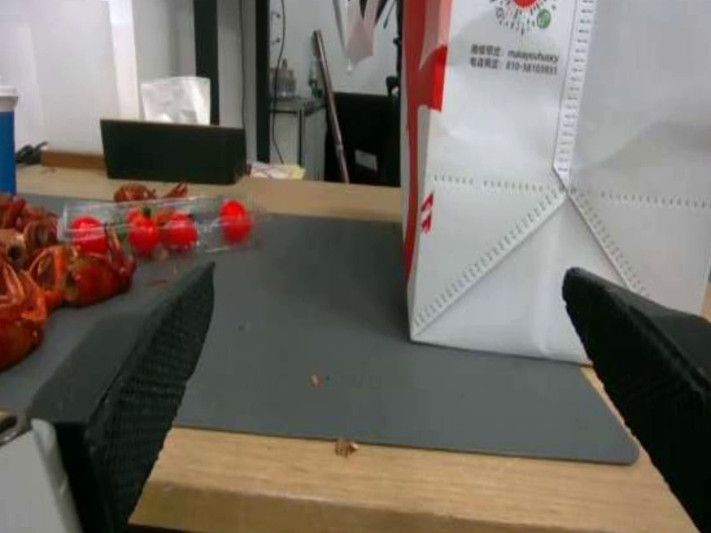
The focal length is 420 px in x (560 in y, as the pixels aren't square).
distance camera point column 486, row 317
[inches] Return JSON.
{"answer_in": 12.0}
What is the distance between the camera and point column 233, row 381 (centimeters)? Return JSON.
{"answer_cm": 26.4}
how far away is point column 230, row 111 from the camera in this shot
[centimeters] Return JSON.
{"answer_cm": 113.8}
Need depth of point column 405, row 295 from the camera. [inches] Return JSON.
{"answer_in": 15.5}
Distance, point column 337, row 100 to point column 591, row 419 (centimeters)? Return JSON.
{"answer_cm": 274.2}
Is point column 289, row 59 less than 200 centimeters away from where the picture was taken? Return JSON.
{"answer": false}
